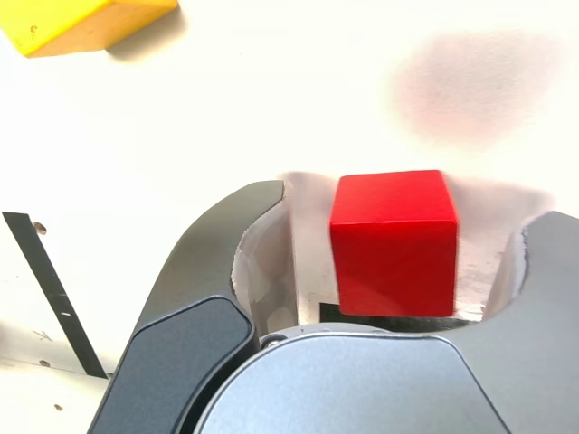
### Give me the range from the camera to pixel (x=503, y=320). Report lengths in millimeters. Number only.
62

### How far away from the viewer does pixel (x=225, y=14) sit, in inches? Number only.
5.1

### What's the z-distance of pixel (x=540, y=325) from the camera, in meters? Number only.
0.060

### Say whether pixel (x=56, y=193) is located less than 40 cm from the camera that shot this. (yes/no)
Yes.

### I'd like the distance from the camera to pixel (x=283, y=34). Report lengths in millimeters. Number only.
128

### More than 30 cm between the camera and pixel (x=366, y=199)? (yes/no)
No.

